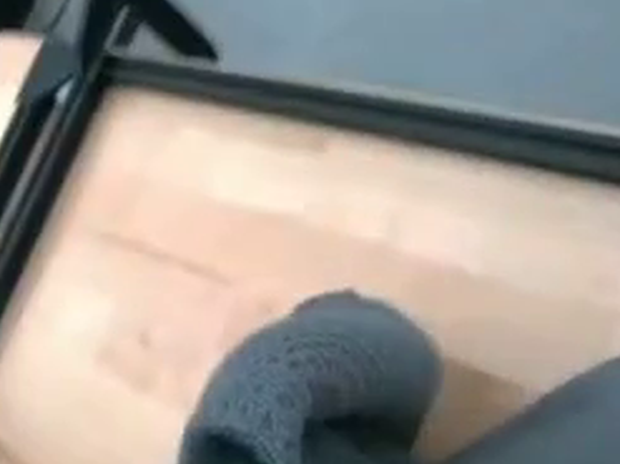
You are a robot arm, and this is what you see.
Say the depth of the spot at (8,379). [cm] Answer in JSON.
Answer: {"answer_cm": 58.9}
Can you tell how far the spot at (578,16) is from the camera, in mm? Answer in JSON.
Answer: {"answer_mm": 1488}
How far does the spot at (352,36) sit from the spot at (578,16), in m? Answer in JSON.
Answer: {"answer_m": 0.433}
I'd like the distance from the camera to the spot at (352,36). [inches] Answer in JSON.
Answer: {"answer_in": 67.4}
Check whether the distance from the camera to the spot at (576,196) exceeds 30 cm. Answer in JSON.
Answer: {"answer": true}
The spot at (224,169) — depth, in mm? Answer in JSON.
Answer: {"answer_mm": 562}
